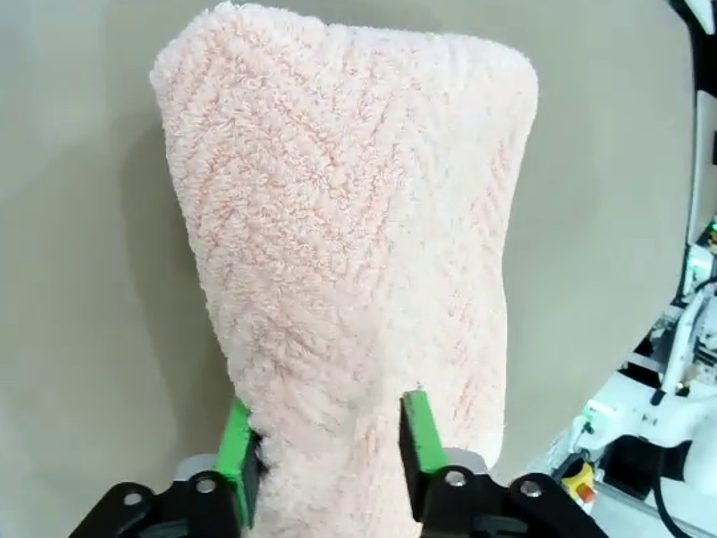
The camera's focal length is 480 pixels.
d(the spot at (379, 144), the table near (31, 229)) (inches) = 5
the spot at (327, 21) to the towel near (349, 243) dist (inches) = 5
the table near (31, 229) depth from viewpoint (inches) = 6
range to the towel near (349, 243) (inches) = 6
